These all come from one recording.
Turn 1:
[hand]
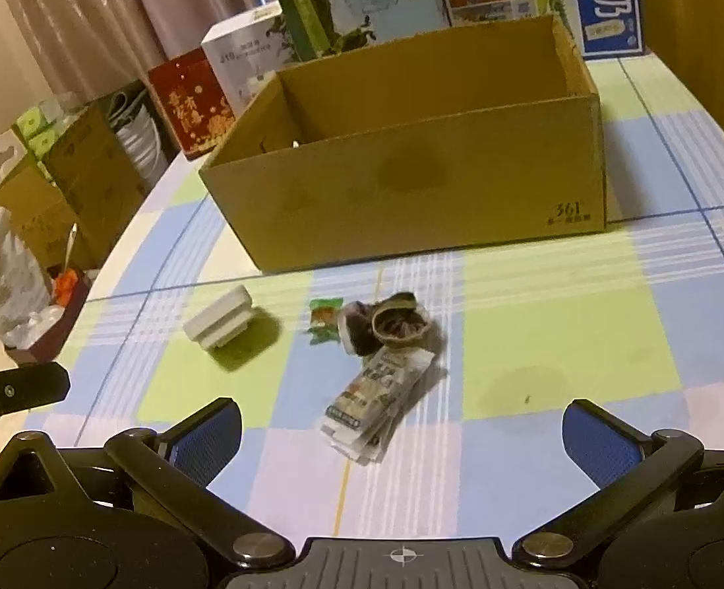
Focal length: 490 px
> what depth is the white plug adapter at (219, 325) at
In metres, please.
0.401
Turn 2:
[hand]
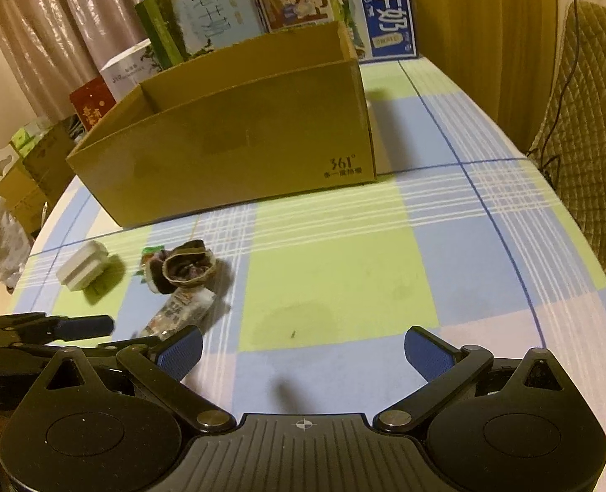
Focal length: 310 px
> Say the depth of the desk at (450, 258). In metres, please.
0.230
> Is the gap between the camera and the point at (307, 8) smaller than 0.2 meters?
No.
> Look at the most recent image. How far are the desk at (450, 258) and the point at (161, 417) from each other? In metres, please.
0.233
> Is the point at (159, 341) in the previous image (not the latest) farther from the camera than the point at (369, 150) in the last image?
Yes.
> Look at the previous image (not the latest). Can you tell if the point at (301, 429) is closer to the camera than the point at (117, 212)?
Yes.
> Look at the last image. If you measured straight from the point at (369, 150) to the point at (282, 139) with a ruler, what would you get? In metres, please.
0.081
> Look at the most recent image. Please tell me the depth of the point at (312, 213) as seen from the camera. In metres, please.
0.302
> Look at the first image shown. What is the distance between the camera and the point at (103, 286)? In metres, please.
0.606
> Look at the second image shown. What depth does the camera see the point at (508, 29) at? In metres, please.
0.502
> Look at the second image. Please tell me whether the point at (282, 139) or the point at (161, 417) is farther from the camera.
point at (282, 139)
